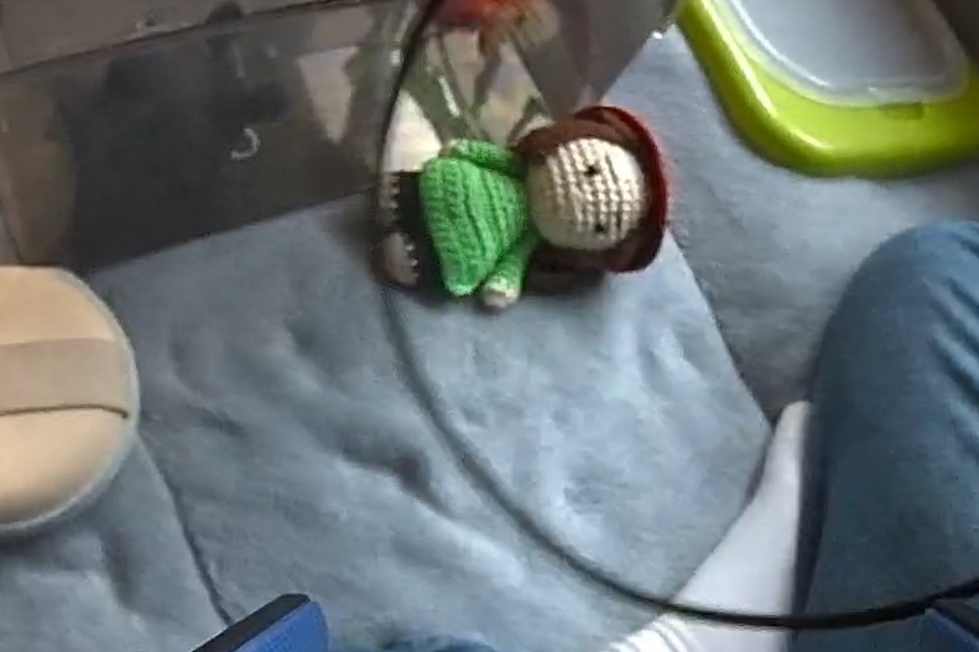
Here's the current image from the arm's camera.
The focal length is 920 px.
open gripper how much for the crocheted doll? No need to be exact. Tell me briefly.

My estimate is 7 cm.

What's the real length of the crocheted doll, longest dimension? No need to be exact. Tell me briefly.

I'd say 13 cm.

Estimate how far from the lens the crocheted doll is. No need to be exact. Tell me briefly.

Somewhere near 40 cm.

